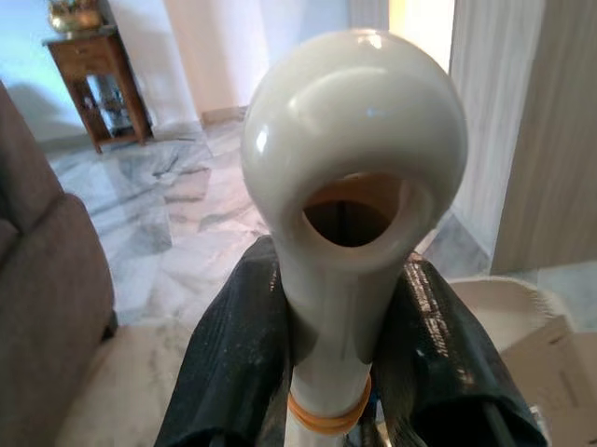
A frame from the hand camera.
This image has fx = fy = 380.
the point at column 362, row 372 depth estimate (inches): 3.4
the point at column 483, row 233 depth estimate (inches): 44.1
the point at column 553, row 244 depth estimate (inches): 41.9
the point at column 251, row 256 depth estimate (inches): 3.2
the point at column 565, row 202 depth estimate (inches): 38.8
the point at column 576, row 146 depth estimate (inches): 35.3
